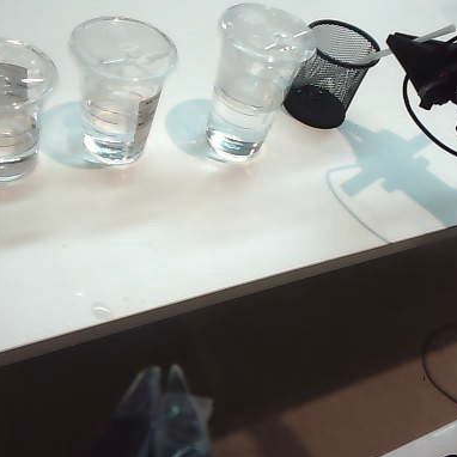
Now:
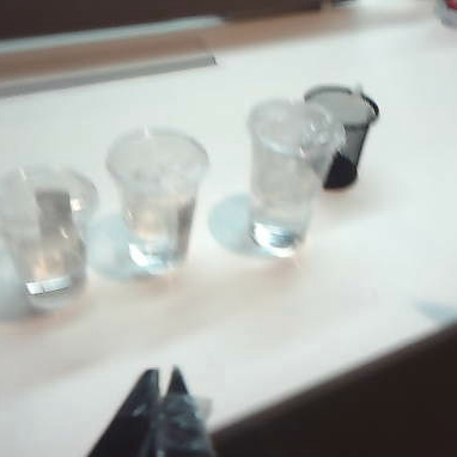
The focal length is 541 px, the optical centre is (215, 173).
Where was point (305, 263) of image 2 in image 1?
[257, 173]
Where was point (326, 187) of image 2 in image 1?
[289, 106]
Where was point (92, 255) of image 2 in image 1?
[45, 138]
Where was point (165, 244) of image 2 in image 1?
[122, 136]
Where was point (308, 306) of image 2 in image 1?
[254, 214]
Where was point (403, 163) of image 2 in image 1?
[367, 94]
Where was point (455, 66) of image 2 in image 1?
[433, 8]
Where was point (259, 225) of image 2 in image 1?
[217, 131]
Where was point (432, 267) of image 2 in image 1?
[377, 193]
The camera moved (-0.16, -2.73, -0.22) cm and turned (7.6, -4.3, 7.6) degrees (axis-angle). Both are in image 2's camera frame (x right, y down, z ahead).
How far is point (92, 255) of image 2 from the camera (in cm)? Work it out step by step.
Same point in image 1: (45, 138)
Lens distortion: small
With the camera's turn undone = (45, 138) rotated by (-7.6, 4.3, -7.6) degrees = (90, 229)
Disparity in y = 229 - 255 = -26 px
Pixels from centre = 229 - 173 = 56 px
Depth = (focal length × move down - pixels from centre × move ahead) / disparity = (541 × (-2.73) - 56 × (-0.22)) / (-26) = (-1476.93 - (-12.32)) / (-26) = -1464.61 / (-26) = 56.3 cm
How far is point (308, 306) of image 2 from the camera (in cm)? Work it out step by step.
Same point in image 1: (254, 214)
Lens distortion: small
With the camera's turn undone = (254, 214) rotated by (-7.6, 4.3, -7.6) degrees = (306, 279)
Disparity in y = 279 - 306 = -27 px
Pixels from centre = 279 - 173 = 106 px
Depth = (focal length × move down - pixels from centre × move ahead) / disparity = (541 × (-2.73) - 106 × (-0.22)) / (-27) = (-1476.93 - (-23.32)) / (-27) = -1453.61 / (-27) = 53.8 cm
